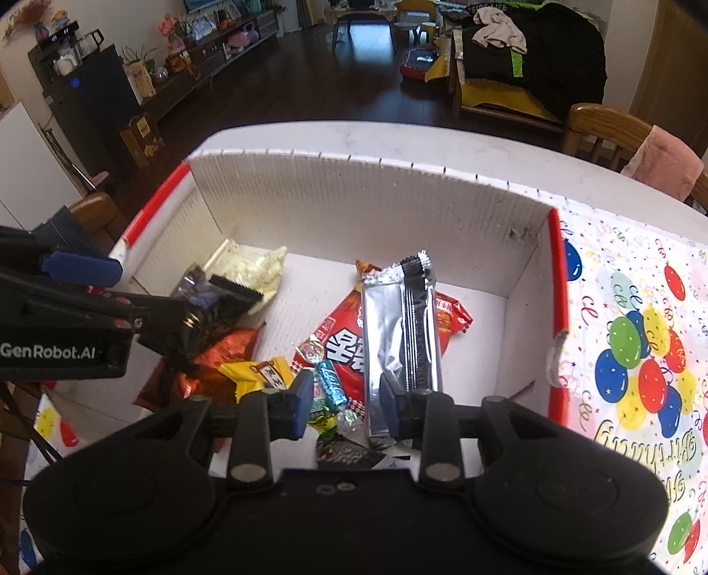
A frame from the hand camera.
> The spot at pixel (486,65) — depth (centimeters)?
123.9
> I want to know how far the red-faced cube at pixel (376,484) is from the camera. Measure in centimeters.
No red-faced cube in this image.
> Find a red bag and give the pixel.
(350,341)
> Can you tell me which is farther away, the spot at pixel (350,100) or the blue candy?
spot at pixel (350,100)
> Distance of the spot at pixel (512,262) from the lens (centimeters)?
22.4
